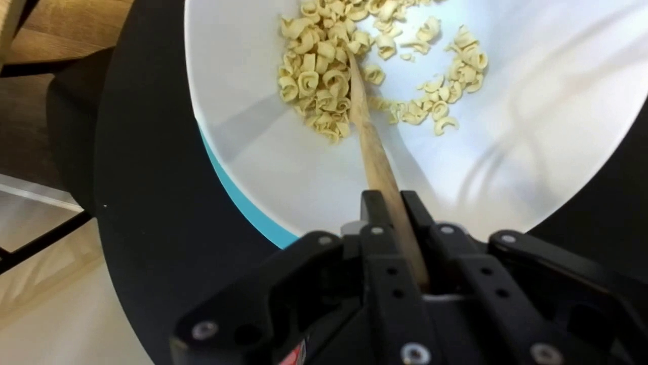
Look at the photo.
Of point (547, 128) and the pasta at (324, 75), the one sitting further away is the pasta at (324, 75).
